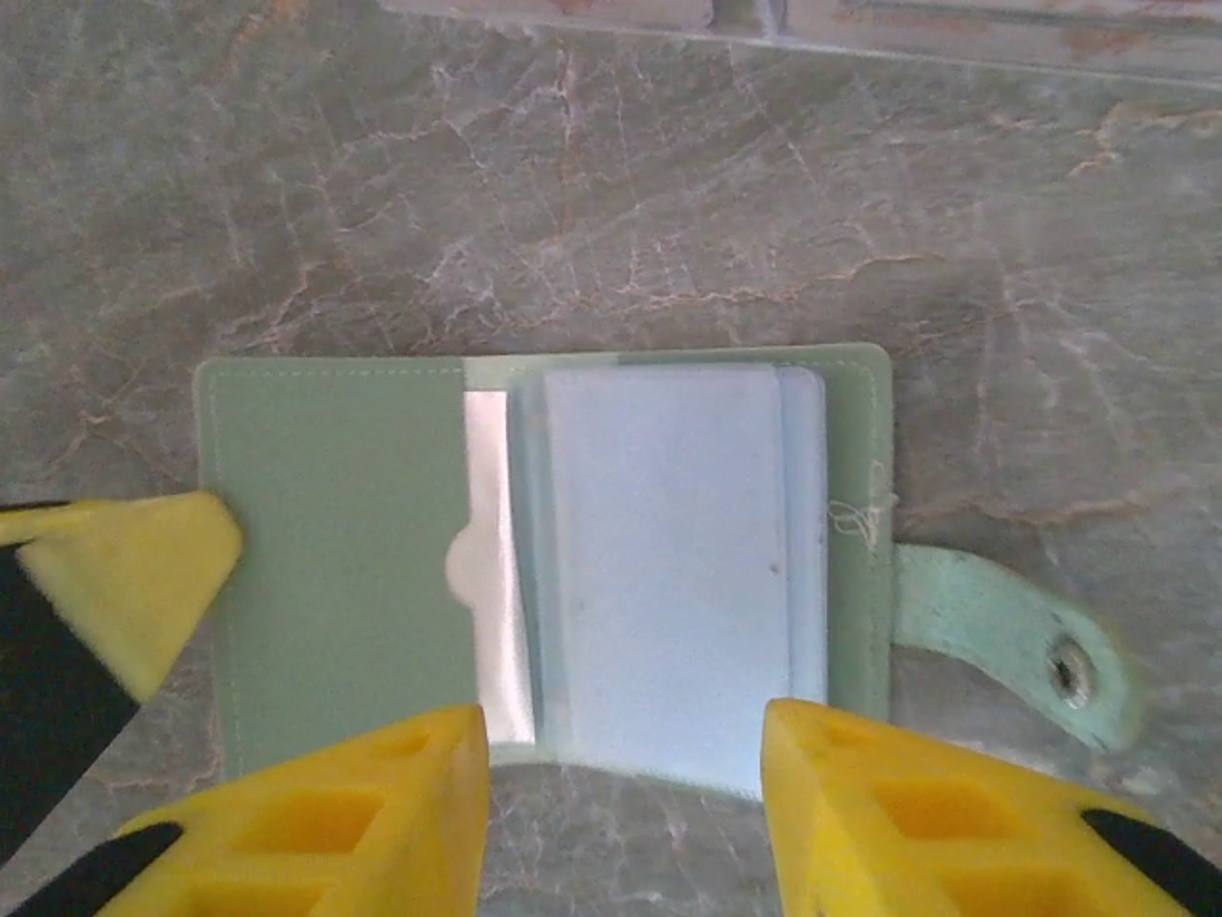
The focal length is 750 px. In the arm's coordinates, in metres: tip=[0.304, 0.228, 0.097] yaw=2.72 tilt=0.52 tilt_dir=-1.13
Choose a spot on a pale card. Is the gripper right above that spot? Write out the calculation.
Pale card: pixel (659, 575)
Where the gripper would land: (750, 583)
Error right in the picture ≈ -0.021 m
Error up in the picture ≈ 0.000 m
Picture right, in the arm's axes = (cos(yaw), sin(yaw)) = (cos(2.72), sin(2.72)) = (-0.912, 0.409)
Picture up, in the arm's axes = (-sin(yaw), cos(yaw)) = (-0.409, -0.912)
Move = error right × picture right + error up × picture up = -0.021 × (-0.912, 0.409) + 0.000 × (-0.409, -0.912) = (0.019, -0.009) m
Goal = tip + move = (0.304, 0.228) + (0.019, -0.009) = (0.323, 0.219) m
Distance to move = √(0.019² + (-0.009)²) = 0.021 m
Lined up (within 0.02 m)? 0.021 ≥ 0.02, so no
